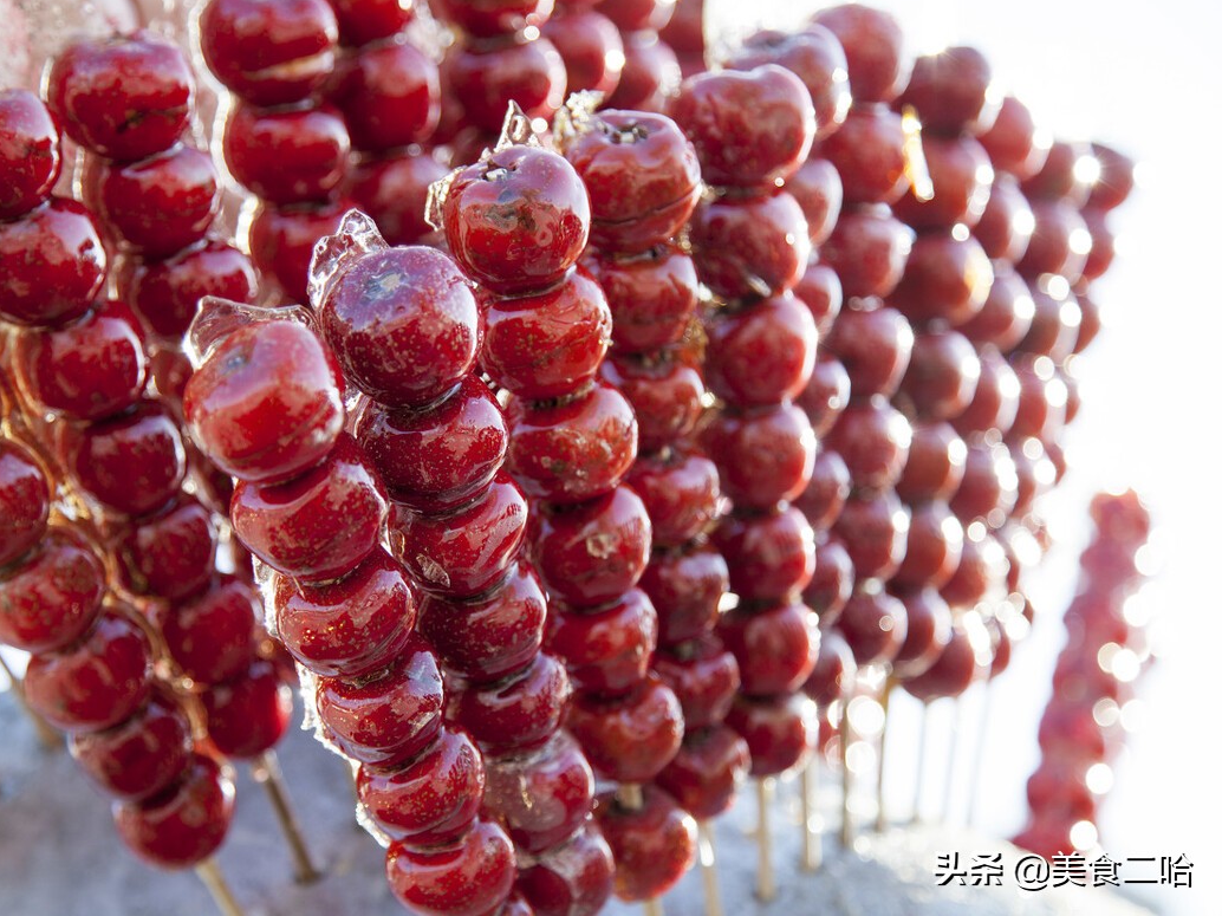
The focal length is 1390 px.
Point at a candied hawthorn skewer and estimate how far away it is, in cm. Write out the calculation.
Pixel: (149, 436)
Edge pixels: (114, 39), (298, 875)
Size in pixels = sqrt((298 - 114)**2 + (875 - 39)**2) = 856 px
Real size ~ 21.0 cm
Distance = focal length * real size / size in pixels = 1390 * 21.0 / 856 = 34.1 cm
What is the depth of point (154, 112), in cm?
31.7
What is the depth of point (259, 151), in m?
0.336
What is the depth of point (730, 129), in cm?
32.7
